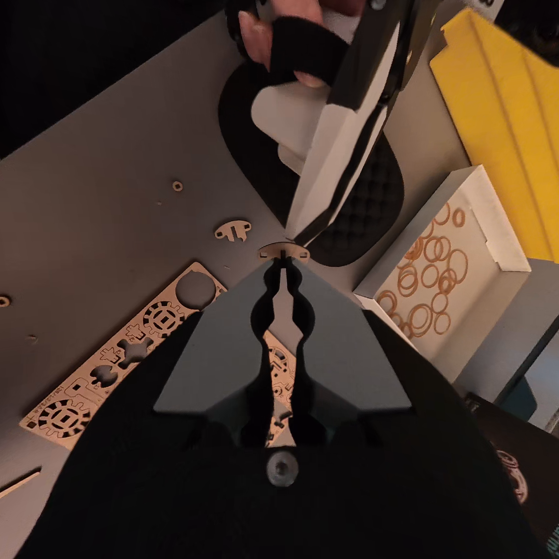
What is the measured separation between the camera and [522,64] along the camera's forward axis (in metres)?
0.210

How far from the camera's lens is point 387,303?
0.295 m

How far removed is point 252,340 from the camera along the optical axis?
83 mm

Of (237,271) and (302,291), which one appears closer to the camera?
(302,291)

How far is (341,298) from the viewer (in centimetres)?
10.1

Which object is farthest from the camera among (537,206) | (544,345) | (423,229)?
(544,345)

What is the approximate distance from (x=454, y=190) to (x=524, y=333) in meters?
0.303

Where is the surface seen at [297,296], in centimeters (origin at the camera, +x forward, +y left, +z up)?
(10.4, -0.7, -0.7)

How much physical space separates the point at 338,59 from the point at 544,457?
0.421 meters

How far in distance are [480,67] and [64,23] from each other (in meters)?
0.387

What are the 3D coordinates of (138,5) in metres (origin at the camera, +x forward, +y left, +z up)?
(0.278, 0.141, 0.277)

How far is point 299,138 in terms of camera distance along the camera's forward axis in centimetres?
13.6

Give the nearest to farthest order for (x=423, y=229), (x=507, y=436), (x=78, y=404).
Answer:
(x=78, y=404) < (x=423, y=229) < (x=507, y=436)

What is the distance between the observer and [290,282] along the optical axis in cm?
12.5

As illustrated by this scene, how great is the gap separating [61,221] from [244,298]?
0.164 meters

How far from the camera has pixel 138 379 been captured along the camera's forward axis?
0.238 feet

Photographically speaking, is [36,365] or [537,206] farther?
[537,206]

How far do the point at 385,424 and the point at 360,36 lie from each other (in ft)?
0.463

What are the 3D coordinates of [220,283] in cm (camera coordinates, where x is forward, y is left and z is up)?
(22.6, 4.9, -0.4)

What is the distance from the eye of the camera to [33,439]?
0.197 metres

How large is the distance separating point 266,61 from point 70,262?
0.184 meters

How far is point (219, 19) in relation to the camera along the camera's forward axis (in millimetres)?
200

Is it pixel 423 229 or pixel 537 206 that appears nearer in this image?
pixel 423 229
